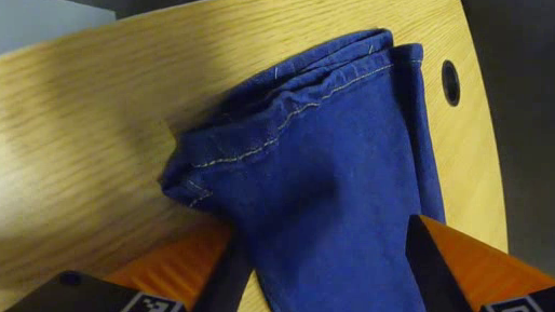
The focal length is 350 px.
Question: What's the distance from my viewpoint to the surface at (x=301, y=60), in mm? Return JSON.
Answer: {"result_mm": 170}

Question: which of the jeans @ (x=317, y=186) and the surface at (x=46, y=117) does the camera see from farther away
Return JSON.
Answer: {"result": "jeans @ (x=317, y=186)"}

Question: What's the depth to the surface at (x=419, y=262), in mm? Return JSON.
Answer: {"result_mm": 125}

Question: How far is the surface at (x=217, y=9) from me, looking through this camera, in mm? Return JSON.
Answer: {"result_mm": 139}

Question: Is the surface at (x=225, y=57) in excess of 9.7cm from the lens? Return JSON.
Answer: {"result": true}

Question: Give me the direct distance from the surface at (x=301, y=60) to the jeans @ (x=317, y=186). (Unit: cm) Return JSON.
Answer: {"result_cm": 7.3}

